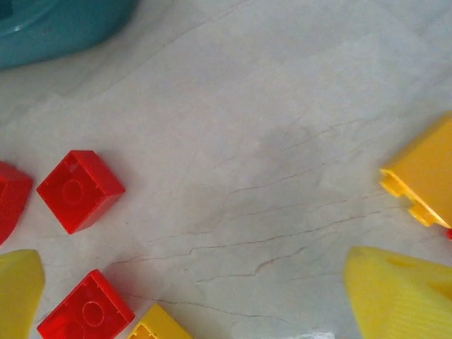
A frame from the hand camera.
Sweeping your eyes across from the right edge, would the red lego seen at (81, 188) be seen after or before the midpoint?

after

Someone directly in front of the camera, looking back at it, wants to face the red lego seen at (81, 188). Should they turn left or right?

right

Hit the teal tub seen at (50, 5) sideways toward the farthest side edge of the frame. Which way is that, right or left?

right

